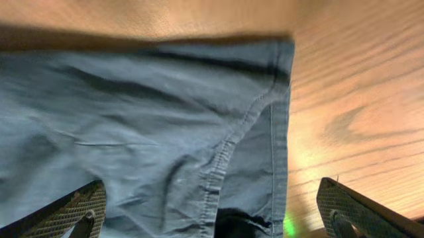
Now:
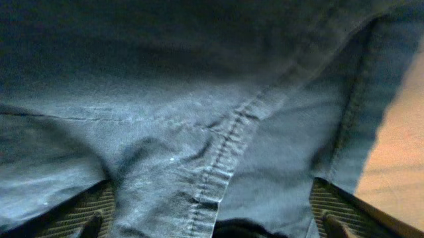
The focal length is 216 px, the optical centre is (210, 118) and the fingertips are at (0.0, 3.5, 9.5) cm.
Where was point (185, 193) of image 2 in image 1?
[202, 186]
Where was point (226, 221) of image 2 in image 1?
[224, 209]
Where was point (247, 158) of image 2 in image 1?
[232, 165]
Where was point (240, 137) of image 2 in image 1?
[227, 152]
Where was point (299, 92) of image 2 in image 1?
[249, 131]
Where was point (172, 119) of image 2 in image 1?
[198, 145]
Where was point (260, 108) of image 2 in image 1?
[234, 138]
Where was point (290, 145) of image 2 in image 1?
[251, 156]
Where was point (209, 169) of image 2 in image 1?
[213, 170]
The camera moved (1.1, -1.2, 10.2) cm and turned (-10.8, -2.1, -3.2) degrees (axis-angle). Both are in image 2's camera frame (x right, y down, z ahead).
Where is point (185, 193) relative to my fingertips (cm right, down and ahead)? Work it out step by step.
Same point in image 1: (202, 186)
Lens distortion: small
With the camera's turn undone = (202, 186) rotated by (10.8, 2.1, 3.2) degrees = (208, 143)
Shift in y = 143 - 193 = -50 px
Pixels from centre = 143 - 118 = 25 px
Depth = (focal length * move down - pixels from centre * move ahead) / shift = (216 * (-1.2) - 25 * 10.2) / (-50) = (-259.2 - 255) / (-50) = -514.2 / (-50) = 10.3 cm
Right of the camera = (x - centre x) * depth / focal length = (185 - 210) * 10.3 / 216 = -1.2 cm
Down from the camera = (y - centre y) * depth / focal length = (193 - 118) * 10.3 / 216 = 3.6 cm
Offset = (right, down, depth) - fingertips = (-1.2, 3.6, 10.3) - (0.0, 3.5, 9.5) = (-1.2, 0.1, 0.8) cm
Is that point where the fingertips would close? maybe
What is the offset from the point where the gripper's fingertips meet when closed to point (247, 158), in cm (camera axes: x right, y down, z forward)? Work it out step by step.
Same point in image 1: (232, 165)
Lens distortion: small
With the camera's turn undone = (232, 165) rotated by (10.8, 2.1, 3.2) degrees = (238, 125)
Shift in y = 125 - 158 = -33 px
Pixels from centre = 125 - 118 = 7 px
Depth = (focal length * move down - pixels from centre * move ahead) / shift = (216 * (-1.2) - 7 * 10.2) / (-33) = (-259.2 - 71.4) / (-33) = -330.6 / (-33) = 10.0 cm
Right of the camera = (x - centre x) * depth / focal length = (247 - 210) * 10.0 / 216 = 1.7 cm
Down from the camera = (y - centre y) * depth / focal length = (158 - 118) * 10.0 / 216 = 1.9 cm
Offset = (right, down, depth) - fingertips = (1.7, 1.9, 10.0) - (0.0, 3.5, 9.5) = (1.7, -1.6, 0.5) cm
Is that point where the fingertips would close? maybe
